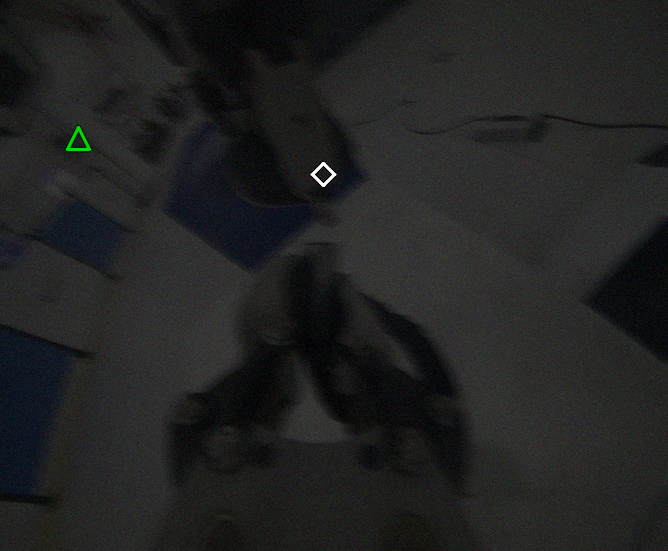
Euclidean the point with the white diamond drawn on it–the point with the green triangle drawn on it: 6.69 m
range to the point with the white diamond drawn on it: 0.11 m
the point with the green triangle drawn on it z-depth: 4.29 m
